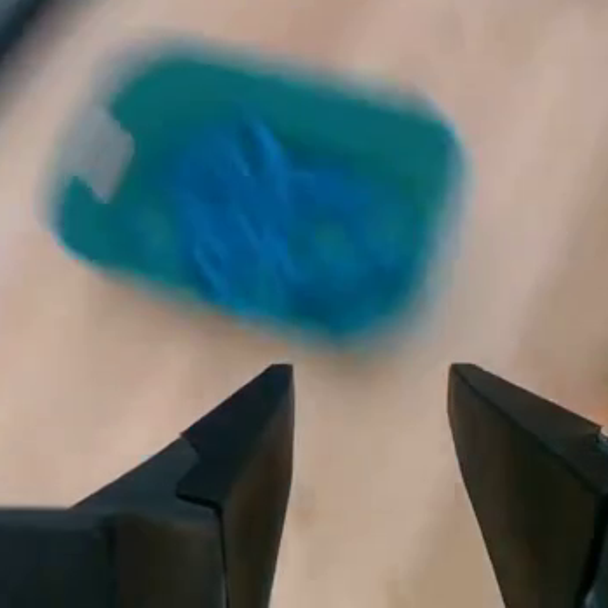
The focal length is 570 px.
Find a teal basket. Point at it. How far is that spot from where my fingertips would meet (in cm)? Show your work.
Where the fingertips would meet: at (372, 398), depth: about 11.0 cm
Teal basket: at (368, 131), depth: about 24.3 cm
Forward = object depth - fingertip depth = 24.3 - 11.0 = 13.3 cm
Right of the fingertips: about 1.1 cm
Down from the fingertips: about -9.1 cm
Total distance = sqrt(forward^2 + right^2 + down^2) = sqrt(13.3^2 + 1.1^2 + (-9.1)^2) = 16.2 cm
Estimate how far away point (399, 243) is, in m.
0.245
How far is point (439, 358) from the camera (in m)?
0.253
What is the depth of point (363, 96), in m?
0.229
